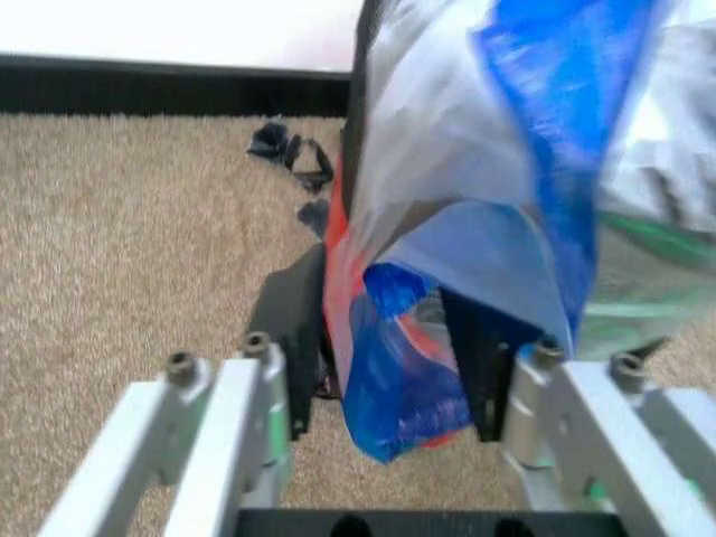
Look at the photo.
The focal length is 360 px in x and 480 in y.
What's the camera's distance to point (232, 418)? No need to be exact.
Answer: ~3 inches
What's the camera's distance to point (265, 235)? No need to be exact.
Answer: ~15 inches
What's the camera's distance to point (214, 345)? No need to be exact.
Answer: ~13 inches
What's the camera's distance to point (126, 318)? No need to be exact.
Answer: ~13 inches
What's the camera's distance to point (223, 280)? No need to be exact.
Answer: ~14 inches
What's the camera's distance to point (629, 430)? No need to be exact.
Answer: ~3 inches
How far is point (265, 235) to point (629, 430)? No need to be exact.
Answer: ~14 inches
